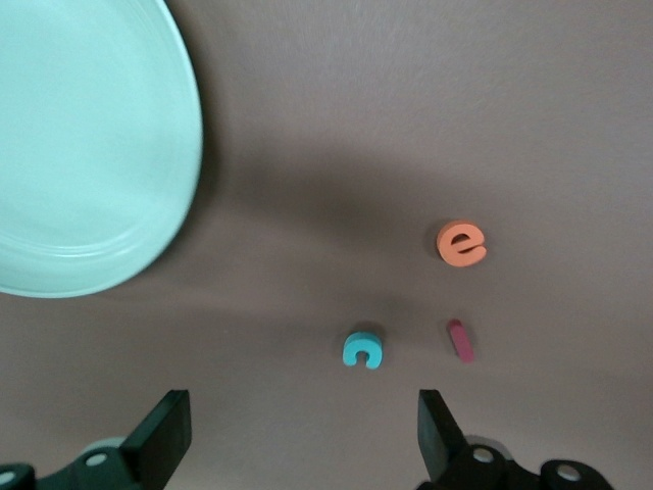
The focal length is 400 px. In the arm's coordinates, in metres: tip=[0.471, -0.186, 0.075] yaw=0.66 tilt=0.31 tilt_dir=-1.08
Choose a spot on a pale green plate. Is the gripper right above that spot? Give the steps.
Pale green plate: pixel (100, 114)
Where the gripper would land: (319, 298)
Error right in the picture ~ -0.113 m
Error up in the picture ~ 0.108 m
Picture right, in the arm's axes = (cos(yaw), sin(yaw)) = (cos(0.66), sin(0.66)) = (0.790, 0.613)
Picture up, in the arm's axes = (-sin(yaw), cos(yaw)) = (-0.613, 0.790)
Move = error right * picture right + error up * picture up = -0.113 * (0.790, 0.613) + 0.108 * (-0.613, 0.790) = (-0.155, 0.016) m
Goal = tip + move = (0.471, -0.186) + (-0.155, 0.016) = (0.316, -0.170) m
Distance to move = sqrt((-0.155)**2 + 0.016**2) = 0.156 m
Lined up (within 0.02 m)? 0.156 >= 0.02, so no
